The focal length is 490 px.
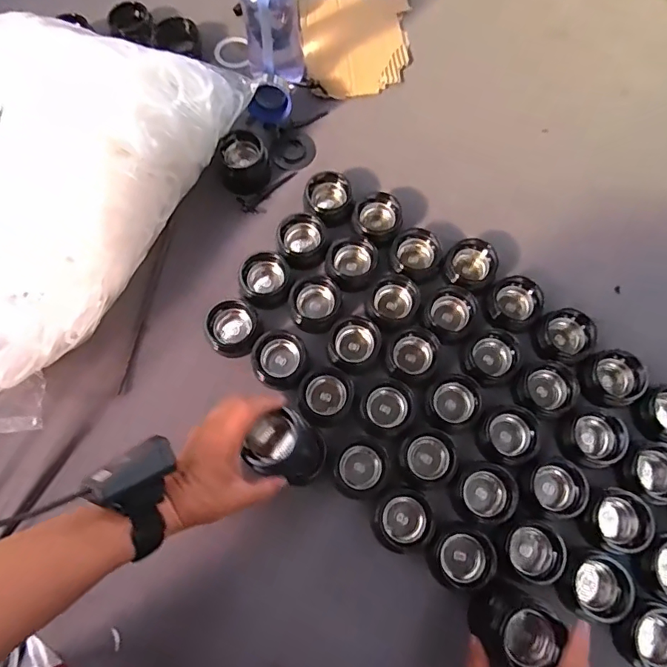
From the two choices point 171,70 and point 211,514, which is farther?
point 171,70

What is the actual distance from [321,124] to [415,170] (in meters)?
0.149

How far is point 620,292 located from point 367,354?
0.353 meters

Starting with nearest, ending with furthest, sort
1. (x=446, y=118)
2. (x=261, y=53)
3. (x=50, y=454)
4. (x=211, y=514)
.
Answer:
(x=211, y=514) → (x=50, y=454) → (x=261, y=53) → (x=446, y=118)

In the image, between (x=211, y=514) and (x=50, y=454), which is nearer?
(x=211, y=514)

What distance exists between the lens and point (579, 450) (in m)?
0.556

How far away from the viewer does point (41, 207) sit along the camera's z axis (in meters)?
0.491

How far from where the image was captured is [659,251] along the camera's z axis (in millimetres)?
664

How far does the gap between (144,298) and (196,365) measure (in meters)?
0.106

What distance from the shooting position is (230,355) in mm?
587

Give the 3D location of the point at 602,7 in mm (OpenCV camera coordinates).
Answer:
(424, -514, 763)

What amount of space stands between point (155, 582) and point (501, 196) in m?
0.653

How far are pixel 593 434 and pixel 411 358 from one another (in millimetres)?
227

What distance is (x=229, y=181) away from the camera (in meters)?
0.645

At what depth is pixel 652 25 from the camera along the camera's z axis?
2.447ft

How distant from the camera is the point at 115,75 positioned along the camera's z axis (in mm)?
510

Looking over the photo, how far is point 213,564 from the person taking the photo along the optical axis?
0.541 meters

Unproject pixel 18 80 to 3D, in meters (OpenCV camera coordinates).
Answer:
(-0.318, -0.255, 0.488)

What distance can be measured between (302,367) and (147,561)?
0.876 ft

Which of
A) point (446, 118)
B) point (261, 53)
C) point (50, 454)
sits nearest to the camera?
point (50, 454)

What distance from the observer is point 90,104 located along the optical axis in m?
0.493

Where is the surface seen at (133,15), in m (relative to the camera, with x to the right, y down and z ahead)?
(-0.296, -0.471, 0.718)

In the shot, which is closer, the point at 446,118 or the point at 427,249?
the point at 427,249
